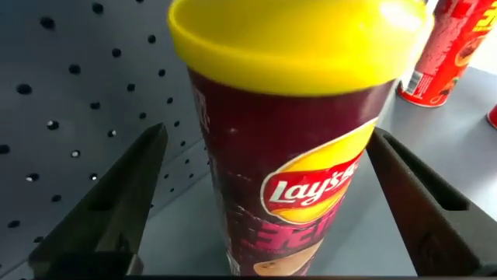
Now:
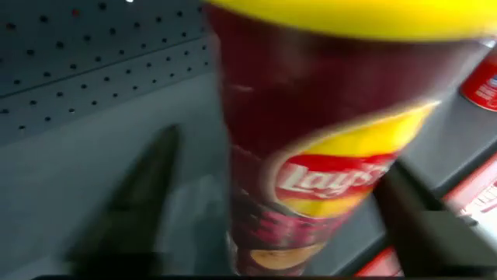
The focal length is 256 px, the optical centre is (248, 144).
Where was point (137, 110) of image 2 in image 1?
[160, 237]
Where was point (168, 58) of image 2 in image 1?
[184, 159]
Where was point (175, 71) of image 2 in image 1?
[193, 171]
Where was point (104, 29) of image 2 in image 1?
[111, 157]
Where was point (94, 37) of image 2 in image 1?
[99, 171]
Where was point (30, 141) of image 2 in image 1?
out of view
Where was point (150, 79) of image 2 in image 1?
[167, 190]
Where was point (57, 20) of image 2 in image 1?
[50, 169]
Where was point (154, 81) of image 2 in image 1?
[171, 189]
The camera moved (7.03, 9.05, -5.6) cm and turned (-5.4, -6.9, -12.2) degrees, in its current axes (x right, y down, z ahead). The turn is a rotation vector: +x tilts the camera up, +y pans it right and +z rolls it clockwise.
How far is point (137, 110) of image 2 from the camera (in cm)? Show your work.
Match in image 1: (160, 237)
Lens distortion: small
With the camera's turn undone = (160, 237) rotated by (5.4, 6.9, 12.2) degrees = (181, 192)
Disparity in y = 192 - 110 = 82 px
Pixels from centre = 192 - 144 = 48 px
Depth = (focal length * move down - pixels from centre * move ahead) / disparity = (256 * 9.05 - 48 * (-5.6)) / 82 = (2316.8 - (-268.8)) / 82 = 2585.6 / 82 = 31.5 cm
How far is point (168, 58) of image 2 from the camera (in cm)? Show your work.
Match in image 1: (184, 159)
Lens distortion: small
With the camera's turn undone = (184, 159) rotated by (5.4, 6.9, 12.2) degrees = (217, 125)
Disparity in y = 125 - 58 = 67 px
Pixels from centre = 125 - 144 = -19 px
Depth = (focal length * move down - pixels from centre * move ahead) / disparity = (256 * 9.05 - (-19) * (-5.6)) / 67 = (2316.8 - 106.4) / 67 = 2210.4 / 67 = 33.0 cm
